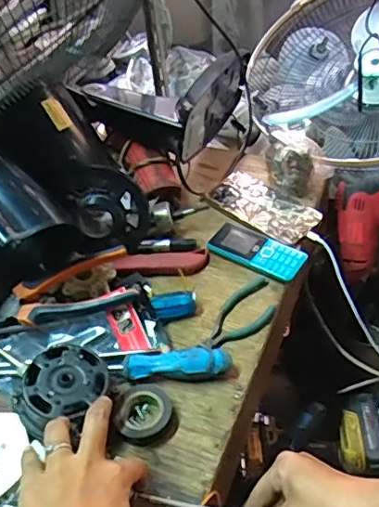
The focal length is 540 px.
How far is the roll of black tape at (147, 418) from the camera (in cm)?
54.2
